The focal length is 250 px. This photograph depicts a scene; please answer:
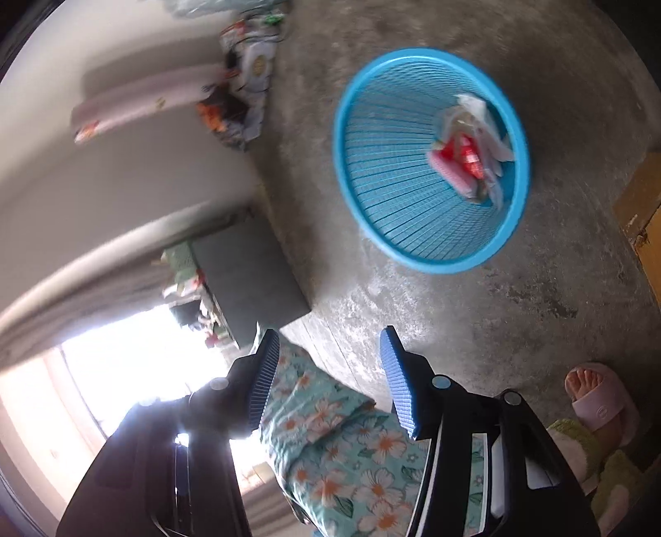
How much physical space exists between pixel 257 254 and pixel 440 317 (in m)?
0.91

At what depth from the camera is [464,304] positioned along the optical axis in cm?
49.6

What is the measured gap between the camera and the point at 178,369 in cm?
206.0

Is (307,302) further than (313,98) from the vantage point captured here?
Yes

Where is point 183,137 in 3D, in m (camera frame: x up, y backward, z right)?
(0.696, -1.013, -0.737)

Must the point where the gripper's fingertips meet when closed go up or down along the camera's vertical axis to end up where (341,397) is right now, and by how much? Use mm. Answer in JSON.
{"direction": "down", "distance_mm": 190}

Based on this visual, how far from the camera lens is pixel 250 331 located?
112.1 cm

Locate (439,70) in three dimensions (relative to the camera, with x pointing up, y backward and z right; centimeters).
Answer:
(22.6, -19.4, 12.4)

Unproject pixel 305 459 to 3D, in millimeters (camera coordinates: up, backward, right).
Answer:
(-286, -311, -33)

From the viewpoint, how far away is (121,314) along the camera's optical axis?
1078mm

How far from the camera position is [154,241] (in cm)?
111.6

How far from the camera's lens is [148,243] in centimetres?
109.7

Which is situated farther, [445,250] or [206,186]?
[206,186]

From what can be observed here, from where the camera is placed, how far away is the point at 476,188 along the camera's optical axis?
0.957 feet

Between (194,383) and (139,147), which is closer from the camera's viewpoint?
(139,147)

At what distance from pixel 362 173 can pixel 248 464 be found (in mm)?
2641

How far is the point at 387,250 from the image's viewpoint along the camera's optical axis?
0.32 metres

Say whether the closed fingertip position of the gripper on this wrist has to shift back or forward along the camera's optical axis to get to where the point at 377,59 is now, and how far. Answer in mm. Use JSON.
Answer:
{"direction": "forward", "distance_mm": 67}

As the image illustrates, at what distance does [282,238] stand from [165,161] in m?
0.73

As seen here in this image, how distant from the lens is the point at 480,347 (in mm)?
495

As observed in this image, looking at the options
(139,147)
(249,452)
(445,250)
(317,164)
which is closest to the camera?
(445,250)

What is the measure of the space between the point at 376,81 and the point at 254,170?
3.459 feet

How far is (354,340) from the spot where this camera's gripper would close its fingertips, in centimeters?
92.8

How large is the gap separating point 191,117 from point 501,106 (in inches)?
56.70

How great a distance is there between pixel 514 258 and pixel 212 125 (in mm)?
1046

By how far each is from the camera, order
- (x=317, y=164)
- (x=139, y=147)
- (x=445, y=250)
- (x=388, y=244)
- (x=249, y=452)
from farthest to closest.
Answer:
1. (x=249, y=452)
2. (x=139, y=147)
3. (x=317, y=164)
4. (x=388, y=244)
5. (x=445, y=250)

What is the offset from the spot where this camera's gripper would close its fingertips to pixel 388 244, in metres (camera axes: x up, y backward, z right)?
(0.073, -0.187, 0.076)
